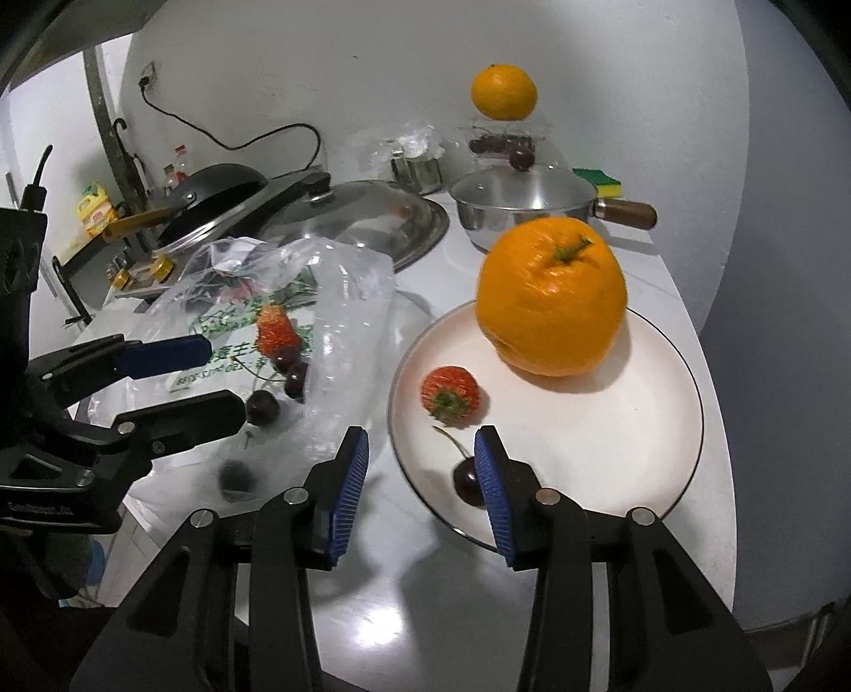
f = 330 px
Query: If the pot lid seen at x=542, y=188 and the strawberry seen at x=450, y=397 swapped places, would the pot lid look smaller to the camera afterward?
Options: yes | no
Result: no
Query: A scan reads the image's pixels row by row starting from the bottom. Which does it reach first, the orange seen at x=551, y=294 or the pot lid?
Options: the pot lid | the orange
Result: the orange
Query: When carrying the orange seen at x=551, y=294 past obstacles, does the arm need more clearance than with the strawberry seen at x=450, y=397?
Options: no | yes
Result: yes
